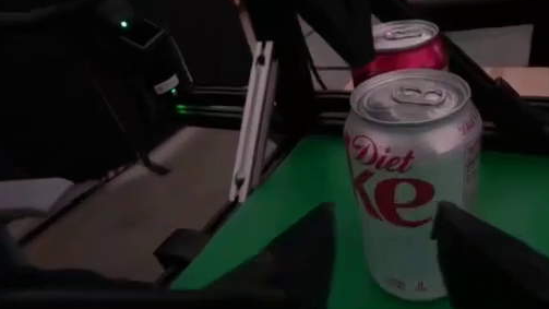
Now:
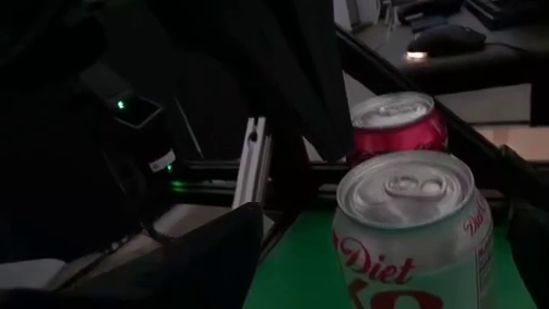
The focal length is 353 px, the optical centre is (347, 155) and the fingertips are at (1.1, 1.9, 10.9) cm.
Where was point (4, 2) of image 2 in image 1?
out of view
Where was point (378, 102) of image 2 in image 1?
[387, 27]
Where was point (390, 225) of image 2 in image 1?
[397, 122]
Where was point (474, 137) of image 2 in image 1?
[472, 67]
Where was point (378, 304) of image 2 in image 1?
[381, 190]
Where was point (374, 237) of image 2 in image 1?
[382, 134]
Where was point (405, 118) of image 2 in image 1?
[411, 42]
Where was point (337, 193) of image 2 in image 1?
[350, 102]
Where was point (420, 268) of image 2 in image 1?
[419, 159]
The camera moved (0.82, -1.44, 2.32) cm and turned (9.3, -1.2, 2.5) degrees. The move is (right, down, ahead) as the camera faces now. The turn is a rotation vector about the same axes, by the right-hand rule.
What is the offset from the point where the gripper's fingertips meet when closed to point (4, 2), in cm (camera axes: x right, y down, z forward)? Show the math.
Match in image 1: out of view, so can't triangulate
Estimated depth: about 10.1 cm
Right of the camera = (x - centre x) * depth / focal length = (4 - 347) * 10.1 / 353 = -9.8 cm
Down from the camera = (y - centre y) * depth / focal length = (2 - 155) * 10.1 / 353 = -4.4 cm
Offset = (right, down, depth) - fingertips = (-9.8, -4.4, 10.1) - (1.1, 1.9, 10.9) = (-10.9, -6.3, -0.8) cm
Would the fingertips close on that exact spot? no
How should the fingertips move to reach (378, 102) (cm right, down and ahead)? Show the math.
Match in image 1: (387, 27)
Lens distortion: small
Without the rotation = (387, 27) rotated by (-9.3, 1.2, -2.5) degrees = (388, 87)
Parallax in y = 87 - 102 = -15 px
Pixels from centre = 87 - 155 = -68 px
Depth = (focal length * move down - pixels from centre * move ahead) / parallax = (353 * (-1.44) - (-68) * 2.32) / (-15) = (-508.32 - (-157.76)) / (-15) = -350.56 / (-15) = 23.4 cm
Right of the camera = (x - centre x) * depth / focal length = (378 - 347) * 23.4 / 353 = 2.1 cm
Down from the camera = (y - centre y) * depth / focal length = (102 - 155) * 23.4 / 353 = -3.5 cm
Offset = (right, down, depth) - fingertips = (2.1, -3.5, 23.4) - (1.1, 1.9, 10.9) = (1.0, -5.4, 12.5) cm
Would the fingertips close on that exact spot? no
